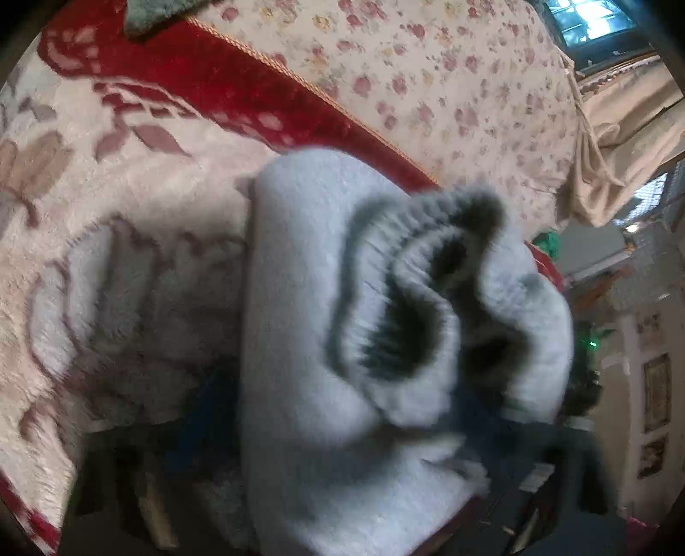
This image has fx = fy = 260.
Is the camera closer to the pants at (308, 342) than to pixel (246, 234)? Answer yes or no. Yes
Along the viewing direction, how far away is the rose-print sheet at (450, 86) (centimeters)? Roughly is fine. Around 30 cm
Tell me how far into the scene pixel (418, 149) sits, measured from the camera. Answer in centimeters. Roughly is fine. Around 35 cm
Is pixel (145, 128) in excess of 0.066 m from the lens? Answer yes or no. Yes
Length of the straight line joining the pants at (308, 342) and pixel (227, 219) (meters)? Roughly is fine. Around 0.10 m
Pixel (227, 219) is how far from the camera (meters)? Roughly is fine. Around 0.14 m
